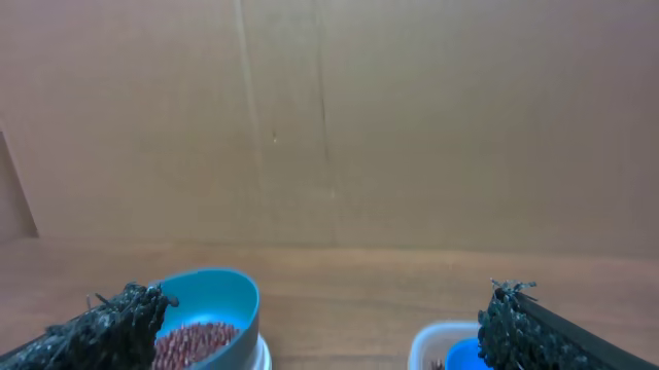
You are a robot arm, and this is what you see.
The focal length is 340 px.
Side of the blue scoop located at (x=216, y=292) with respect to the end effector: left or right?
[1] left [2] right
1
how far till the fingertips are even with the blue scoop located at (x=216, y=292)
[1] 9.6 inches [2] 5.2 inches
1
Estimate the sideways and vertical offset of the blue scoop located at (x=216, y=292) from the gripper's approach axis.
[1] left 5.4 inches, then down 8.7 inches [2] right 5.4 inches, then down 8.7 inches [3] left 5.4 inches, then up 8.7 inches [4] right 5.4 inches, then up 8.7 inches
1
